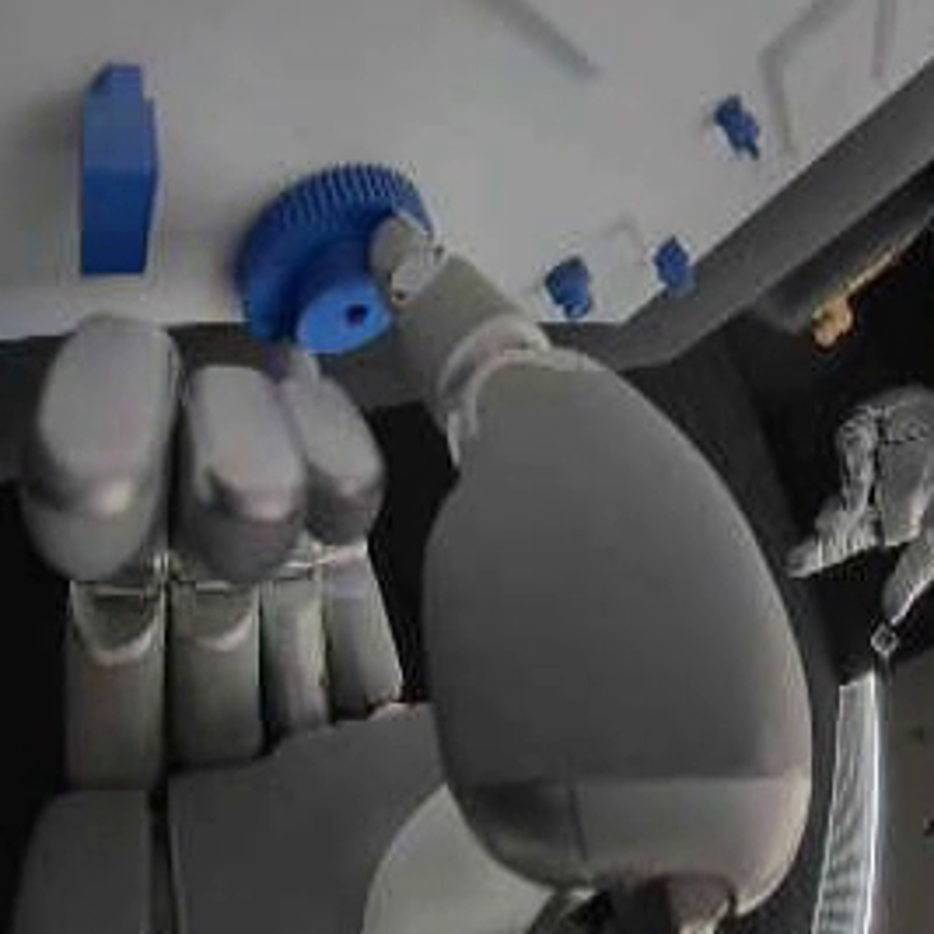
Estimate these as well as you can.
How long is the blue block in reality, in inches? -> 1.2 in.
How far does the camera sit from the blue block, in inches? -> 2.3 in.
